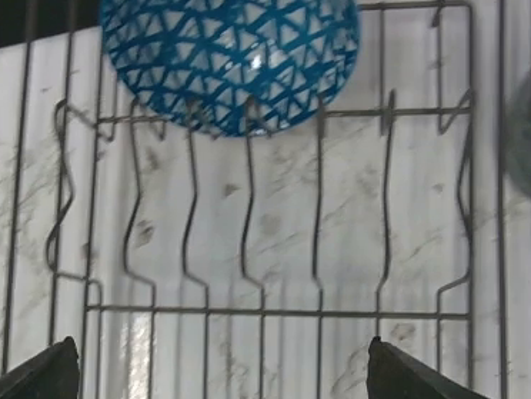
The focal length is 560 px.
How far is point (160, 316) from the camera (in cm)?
33.0
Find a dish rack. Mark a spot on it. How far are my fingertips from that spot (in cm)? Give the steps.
Where the fingertips would meet: pixel (221, 357), depth ≈ 14.9 cm
Dish rack: pixel (229, 273), depth ≈ 32.6 cm
Forward = object depth − fingertip depth = 32.6 − 14.9 = 17.7 cm
Right of the fingertips ≈ 0.2 cm
Down from the fingertips ≈ -2.4 cm
Total distance = √(forward² + right² + down²) = √(17.7² + 0.2² + (-2.4)²) = 17.9 cm
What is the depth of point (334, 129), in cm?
32.4
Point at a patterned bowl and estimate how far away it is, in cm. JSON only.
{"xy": [220, 23], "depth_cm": 29.3}
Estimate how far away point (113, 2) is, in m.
0.241
